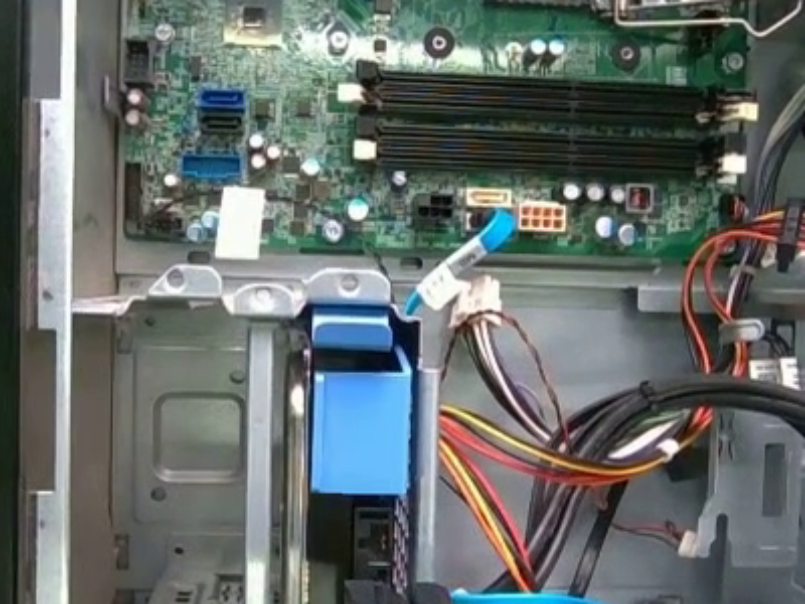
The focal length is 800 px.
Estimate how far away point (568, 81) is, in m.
0.307
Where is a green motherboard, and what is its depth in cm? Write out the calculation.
Position in the image: (367, 33)
Opposite edges: (126, 25), (744, 39)
Apparent span = sqrt((744 - 126)^2 + (39 - 25)^2) = 618 px
Real span: about 24.2 cm
Distance = focal length * real span / apparent span = 800 * 24.2 / 618 = 31.3 cm
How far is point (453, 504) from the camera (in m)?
0.329
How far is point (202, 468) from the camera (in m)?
0.322
